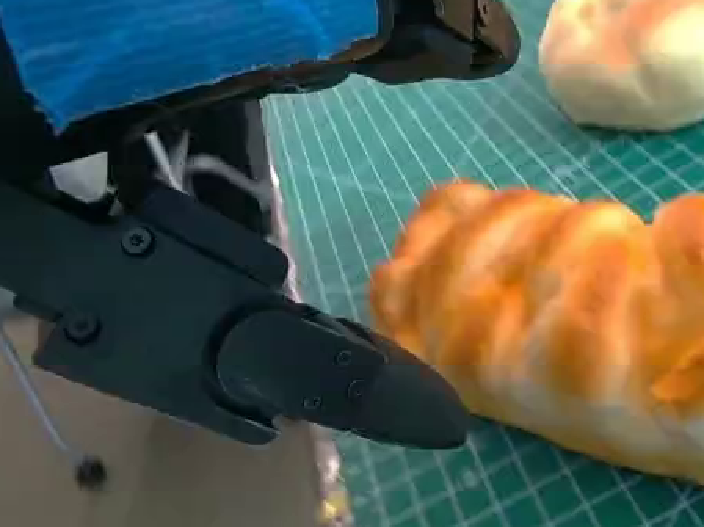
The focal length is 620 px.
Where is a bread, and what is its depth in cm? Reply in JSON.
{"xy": [662, 348], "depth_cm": 12.2}
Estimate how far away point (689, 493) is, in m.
0.135
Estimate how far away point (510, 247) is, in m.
0.151
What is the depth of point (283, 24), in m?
0.065
